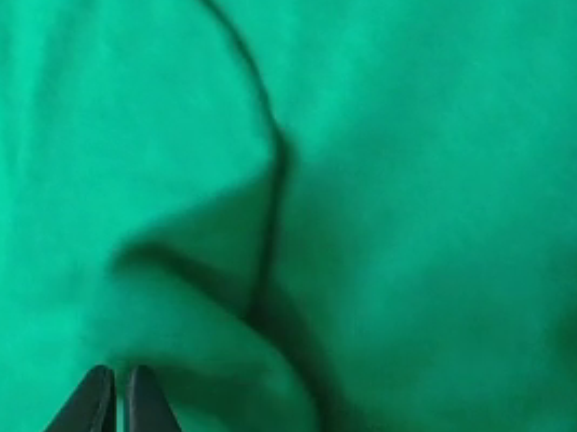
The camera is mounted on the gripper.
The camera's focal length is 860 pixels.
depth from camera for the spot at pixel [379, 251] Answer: roughly 136 millimetres
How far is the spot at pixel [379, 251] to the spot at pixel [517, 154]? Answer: roughly 28 millimetres
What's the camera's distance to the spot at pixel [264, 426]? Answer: roughly 142 millimetres
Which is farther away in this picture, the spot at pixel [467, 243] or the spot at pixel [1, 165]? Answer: the spot at pixel [1, 165]
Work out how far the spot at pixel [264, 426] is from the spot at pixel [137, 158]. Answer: roughly 67 millimetres
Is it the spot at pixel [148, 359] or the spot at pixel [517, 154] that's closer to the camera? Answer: the spot at pixel [517, 154]
